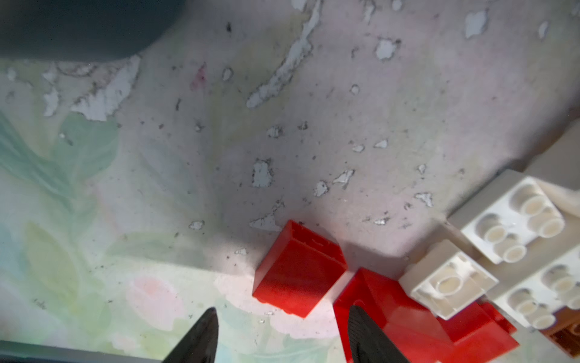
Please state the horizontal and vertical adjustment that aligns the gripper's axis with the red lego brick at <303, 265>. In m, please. 0.01 m to the right, then 0.02 m up
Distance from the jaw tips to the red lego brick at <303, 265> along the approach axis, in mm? about 7 mm
